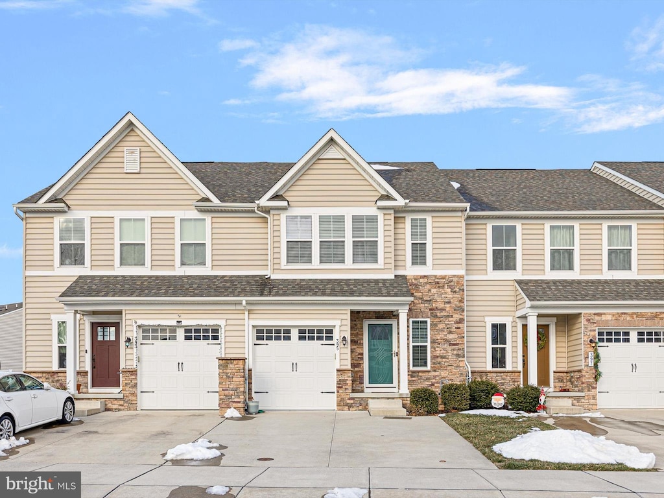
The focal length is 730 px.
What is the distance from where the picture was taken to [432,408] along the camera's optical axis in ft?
69.2

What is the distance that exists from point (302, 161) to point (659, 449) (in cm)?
1277

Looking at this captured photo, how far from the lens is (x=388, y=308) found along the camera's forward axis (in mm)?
21578

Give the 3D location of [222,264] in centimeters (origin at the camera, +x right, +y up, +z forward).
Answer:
(-351, -49, 2334)

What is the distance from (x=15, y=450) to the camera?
592 inches

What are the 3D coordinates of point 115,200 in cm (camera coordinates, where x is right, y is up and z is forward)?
(-690, 154, 2328)

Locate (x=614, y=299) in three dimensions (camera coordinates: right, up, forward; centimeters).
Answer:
(873, -155, 2258)

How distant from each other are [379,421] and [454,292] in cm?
565

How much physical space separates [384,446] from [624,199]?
1437cm

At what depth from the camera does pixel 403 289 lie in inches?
864

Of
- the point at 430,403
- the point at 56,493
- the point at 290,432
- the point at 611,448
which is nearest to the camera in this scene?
the point at 56,493

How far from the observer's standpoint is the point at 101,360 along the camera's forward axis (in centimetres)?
2353

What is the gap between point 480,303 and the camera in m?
24.1

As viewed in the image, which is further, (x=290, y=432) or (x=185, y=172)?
(x=185, y=172)

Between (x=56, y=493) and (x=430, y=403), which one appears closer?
(x=56, y=493)

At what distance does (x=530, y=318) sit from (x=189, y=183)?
1153 cm

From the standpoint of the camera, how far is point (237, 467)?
1312cm

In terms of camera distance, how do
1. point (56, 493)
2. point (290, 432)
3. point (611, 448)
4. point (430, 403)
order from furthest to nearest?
point (430, 403)
point (290, 432)
point (611, 448)
point (56, 493)

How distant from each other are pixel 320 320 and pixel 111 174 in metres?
8.21

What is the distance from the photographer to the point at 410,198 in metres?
23.5

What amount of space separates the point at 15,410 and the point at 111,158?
9684 millimetres

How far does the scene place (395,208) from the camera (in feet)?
75.4
